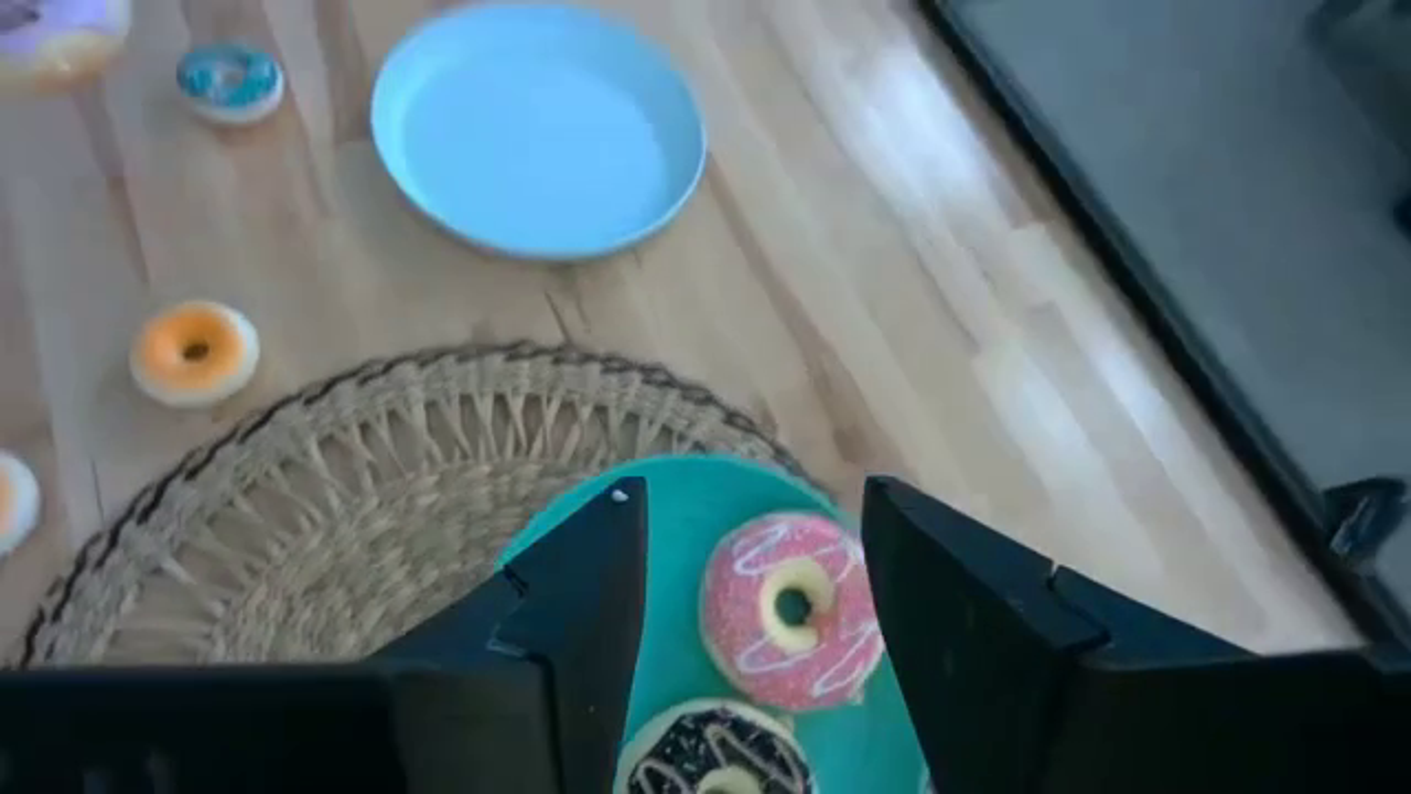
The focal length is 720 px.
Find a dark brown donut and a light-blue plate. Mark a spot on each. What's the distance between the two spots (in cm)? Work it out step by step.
Dark brown donut: pixel (711, 757), depth ≈ 27.0 cm
Light-blue plate: pixel (534, 124), depth ≈ 41.9 cm
Difference across the image ≈ 31.3 cm
Depth difference = 41.9 - 27.0 = 14.9 cm
Straight-line distance = √(difference across the image² + depth difference²) = √(31.3² + 14.9²) = 34.7 cm
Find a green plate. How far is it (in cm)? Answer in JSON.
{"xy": [680, 567], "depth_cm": 32.0}
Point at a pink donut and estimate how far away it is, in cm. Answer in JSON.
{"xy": [788, 607], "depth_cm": 30.7}
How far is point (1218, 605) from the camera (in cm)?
39.4
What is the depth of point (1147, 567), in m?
0.394
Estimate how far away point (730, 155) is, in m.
0.447
